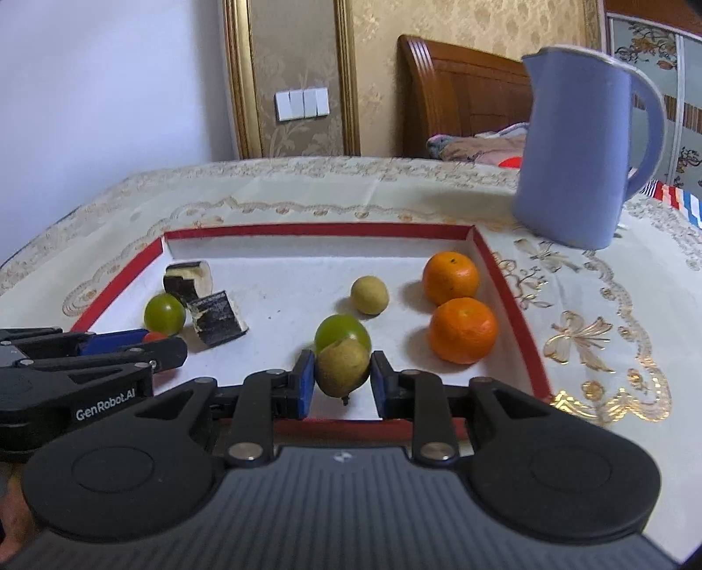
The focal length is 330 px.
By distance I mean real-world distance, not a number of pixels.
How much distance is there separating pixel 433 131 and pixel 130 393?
1196 millimetres

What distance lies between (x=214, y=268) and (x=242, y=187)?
244mm

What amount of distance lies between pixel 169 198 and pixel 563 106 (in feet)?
1.978

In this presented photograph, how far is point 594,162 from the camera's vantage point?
0.261m

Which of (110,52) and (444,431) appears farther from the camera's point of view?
(110,52)

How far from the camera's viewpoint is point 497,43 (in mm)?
1169

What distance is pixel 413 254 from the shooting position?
294 mm

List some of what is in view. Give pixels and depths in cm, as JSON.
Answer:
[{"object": "yellow-brown fruit", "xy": [342, 366], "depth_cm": 13.1}]

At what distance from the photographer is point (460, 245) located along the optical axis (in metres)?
0.286

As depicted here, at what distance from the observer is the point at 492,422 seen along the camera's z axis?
0.064 metres

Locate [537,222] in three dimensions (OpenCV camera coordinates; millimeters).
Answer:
(233, -67, 336)

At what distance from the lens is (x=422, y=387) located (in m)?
0.088

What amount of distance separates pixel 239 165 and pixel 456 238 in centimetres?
51.7

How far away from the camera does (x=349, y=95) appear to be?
96.2 cm

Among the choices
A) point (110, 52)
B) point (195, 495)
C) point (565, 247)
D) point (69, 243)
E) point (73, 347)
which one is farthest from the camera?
point (110, 52)

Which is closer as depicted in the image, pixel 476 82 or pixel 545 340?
pixel 545 340

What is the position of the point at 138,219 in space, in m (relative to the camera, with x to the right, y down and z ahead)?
(-0.326, -0.095, 0.447)

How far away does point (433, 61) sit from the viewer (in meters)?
1.002
